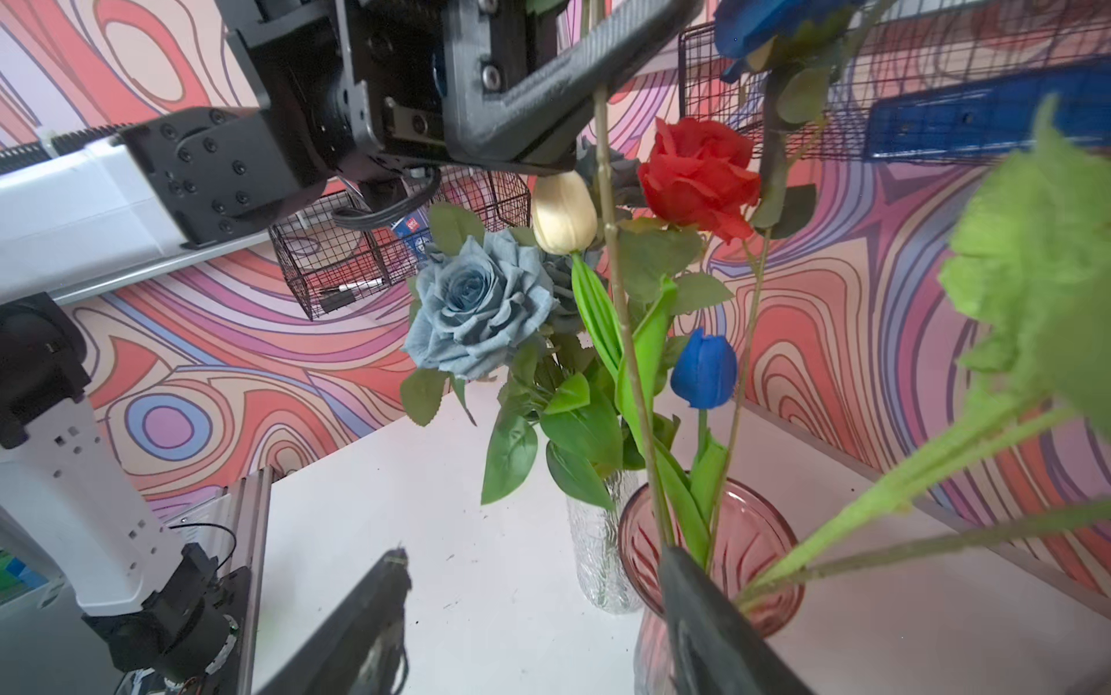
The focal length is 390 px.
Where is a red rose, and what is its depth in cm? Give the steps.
Position in the image: (696, 179)
Edges: (650, 157), (759, 194)
Apparent size = sqrt((759 - 650)**2 + (194 - 157)**2) = 115 px
Real size ~ 6.5 cm
Depth = focal length * real size / apparent size = 390 * 6.5 / 115 = 22.0 cm
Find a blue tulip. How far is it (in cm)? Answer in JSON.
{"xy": [703, 375], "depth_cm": 23.1}
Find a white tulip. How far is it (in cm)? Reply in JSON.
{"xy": [565, 218], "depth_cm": 19.4}
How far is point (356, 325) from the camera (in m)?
0.71
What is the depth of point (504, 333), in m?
0.22
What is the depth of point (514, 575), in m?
0.46
